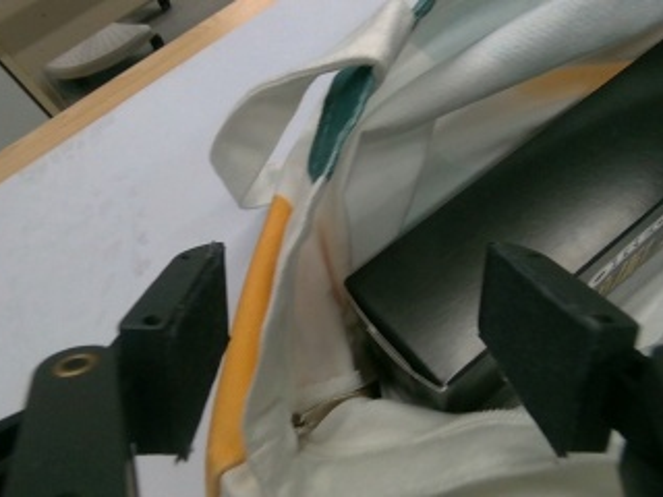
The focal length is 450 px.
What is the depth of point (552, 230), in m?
0.144
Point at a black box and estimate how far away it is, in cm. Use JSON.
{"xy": [597, 191], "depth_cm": 14.7}
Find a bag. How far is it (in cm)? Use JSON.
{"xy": [458, 71], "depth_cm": 16.3}
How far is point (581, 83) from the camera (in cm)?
21.1
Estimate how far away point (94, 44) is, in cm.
165.9
